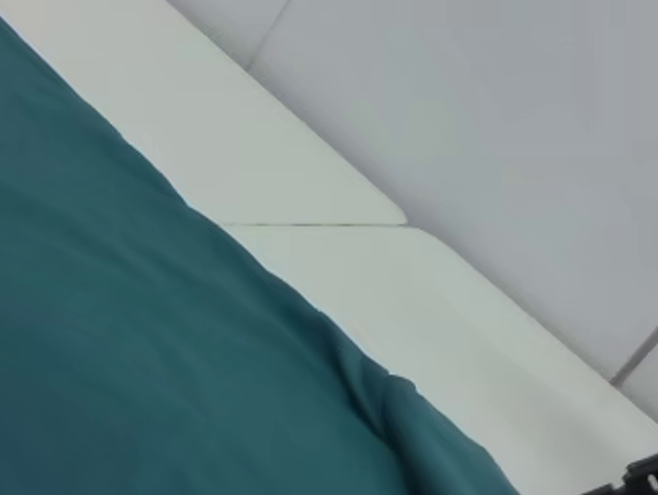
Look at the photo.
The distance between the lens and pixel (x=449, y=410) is 65.7 centimetres.
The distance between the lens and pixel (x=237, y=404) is 51.8 centimetres.
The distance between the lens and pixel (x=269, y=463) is 49.4 centimetres.
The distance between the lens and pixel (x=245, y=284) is 63.0 centimetres.
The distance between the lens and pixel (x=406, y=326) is 72.8 centimetres.
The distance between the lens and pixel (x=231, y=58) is 100.6 centimetres.
